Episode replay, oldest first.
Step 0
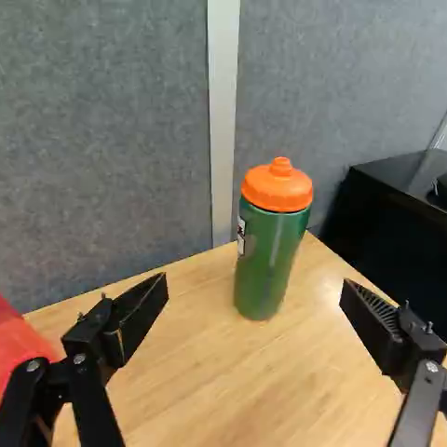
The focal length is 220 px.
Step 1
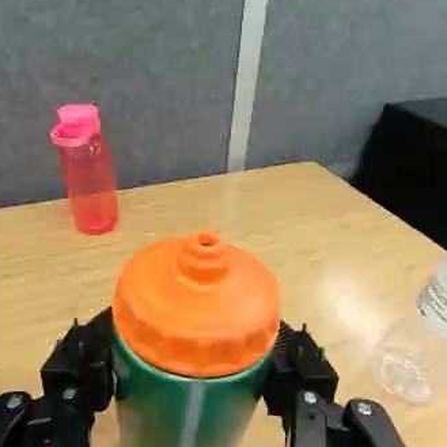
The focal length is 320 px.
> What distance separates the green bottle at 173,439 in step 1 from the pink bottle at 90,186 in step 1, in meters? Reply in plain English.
Close to 0.353 m.
